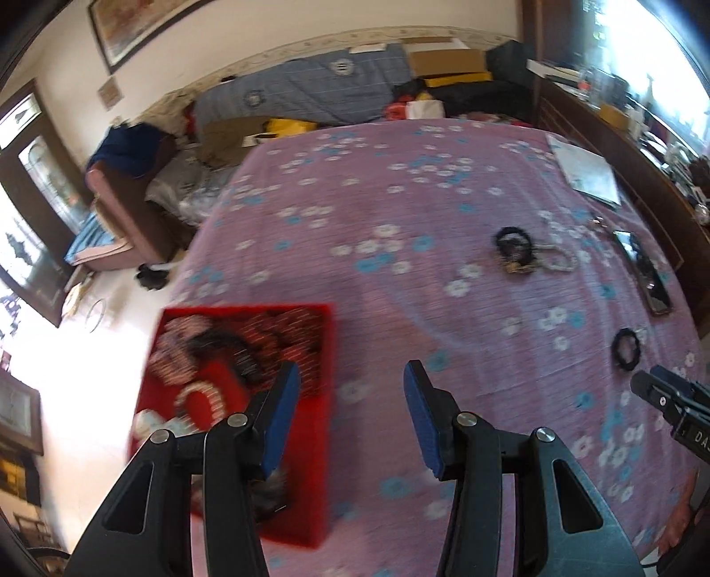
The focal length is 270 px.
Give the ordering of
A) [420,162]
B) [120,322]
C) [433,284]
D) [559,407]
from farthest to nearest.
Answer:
[120,322], [420,162], [433,284], [559,407]

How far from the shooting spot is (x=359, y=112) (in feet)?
4.136

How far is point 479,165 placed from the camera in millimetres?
419

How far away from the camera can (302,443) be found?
0.743ft

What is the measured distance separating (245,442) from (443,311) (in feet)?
0.823

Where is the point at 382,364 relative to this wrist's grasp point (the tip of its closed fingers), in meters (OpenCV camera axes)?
(0.029, 0.032, 0.133)

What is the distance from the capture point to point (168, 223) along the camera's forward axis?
1465mm

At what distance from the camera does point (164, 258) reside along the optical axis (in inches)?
61.63

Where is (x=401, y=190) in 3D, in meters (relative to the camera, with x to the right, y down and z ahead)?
(0.076, -0.167, 0.405)

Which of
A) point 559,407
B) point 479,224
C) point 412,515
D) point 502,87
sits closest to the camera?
point 412,515

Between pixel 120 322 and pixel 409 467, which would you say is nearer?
pixel 409 467

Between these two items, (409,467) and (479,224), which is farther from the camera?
(479,224)

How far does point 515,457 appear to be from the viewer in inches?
2.44

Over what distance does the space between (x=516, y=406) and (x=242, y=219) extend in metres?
0.474

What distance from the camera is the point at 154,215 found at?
4.496 feet

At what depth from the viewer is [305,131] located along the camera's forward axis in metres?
1.181

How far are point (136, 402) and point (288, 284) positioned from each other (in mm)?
247

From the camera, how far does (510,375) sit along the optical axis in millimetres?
232

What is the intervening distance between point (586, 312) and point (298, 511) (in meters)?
0.384

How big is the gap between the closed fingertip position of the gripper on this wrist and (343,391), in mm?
136

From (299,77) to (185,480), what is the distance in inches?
68.21

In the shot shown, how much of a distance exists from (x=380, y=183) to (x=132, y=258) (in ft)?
6.861

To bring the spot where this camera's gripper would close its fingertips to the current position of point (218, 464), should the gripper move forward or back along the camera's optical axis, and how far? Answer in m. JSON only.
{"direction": "back", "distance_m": 0.074}

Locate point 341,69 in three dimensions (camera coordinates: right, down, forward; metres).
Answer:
(-0.066, -1.249, 1.114)

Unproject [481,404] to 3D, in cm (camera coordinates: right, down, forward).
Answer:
(12.1, 10.2, 22.3)

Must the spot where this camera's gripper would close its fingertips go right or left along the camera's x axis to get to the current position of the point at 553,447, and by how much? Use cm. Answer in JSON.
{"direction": "right", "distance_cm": 6.1}

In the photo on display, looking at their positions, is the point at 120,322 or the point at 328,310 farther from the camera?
the point at 120,322
